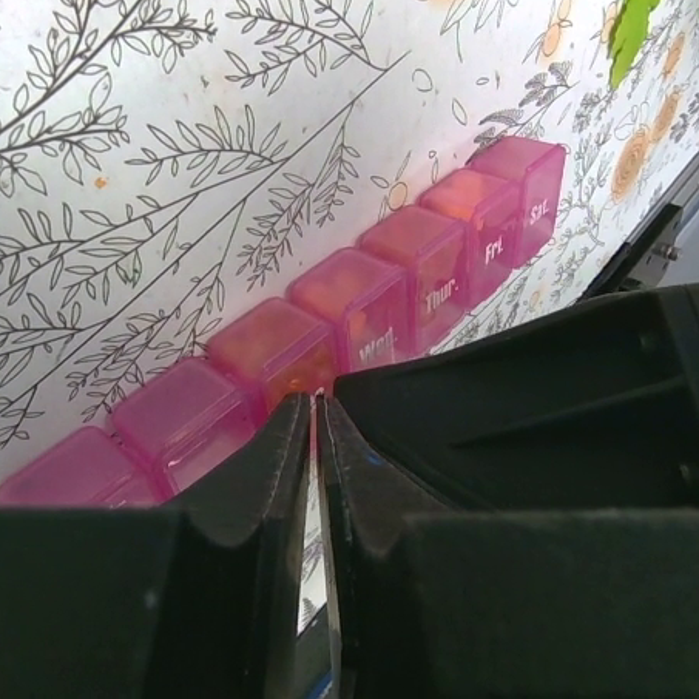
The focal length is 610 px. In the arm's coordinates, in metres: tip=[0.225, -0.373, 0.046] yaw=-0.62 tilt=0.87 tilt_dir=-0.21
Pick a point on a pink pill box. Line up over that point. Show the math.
Pink pill box: pixel (530, 162)
Spot straight below the gripper: (311, 407)
Error right in the picture: about 0.110 m
Error up in the picture: about 0.035 m
Picture right, in the arm's axes = (cos(yaw), sin(yaw)) = (cos(-0.62), sin(-0.62)) = (0.814, -0.581)
Picture up, in the arm's axes = (-sin(yaw), cos(yaw)) = (0.581, 0.814)
Move = error right * picture right + error up * picture up = 0.110 * (0.814, -0.581) + 0.035 * (0.581, 0.814) = (0.110, -0.035) m
Goal = tip + move = (0.225, -0.373) + (0.110, -0.035) = (0.335, -0.408) m
Distance to move = sqrt(0.110^2 + (-0.035)^2) = 0.115 m
Already lined up (within 0.02 m)? 0.115 >= 0.02, so no
